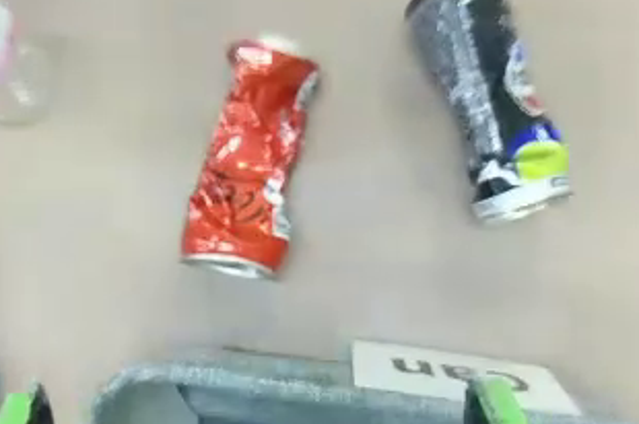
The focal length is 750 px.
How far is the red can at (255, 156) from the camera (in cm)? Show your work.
Physical span ~ 4.5 cm
Opposite edges: (208, 148), (293, 163)
Apparent span = sqrt((293 - 208)**2 + (163 - 148)**2) = 86 px
Distance from the camera = focal length * physical span / apparent span = 750 * 4.5 / 86 = 39.2 cm
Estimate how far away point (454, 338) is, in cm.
39.2
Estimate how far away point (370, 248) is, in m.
0.404
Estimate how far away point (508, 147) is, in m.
0.359
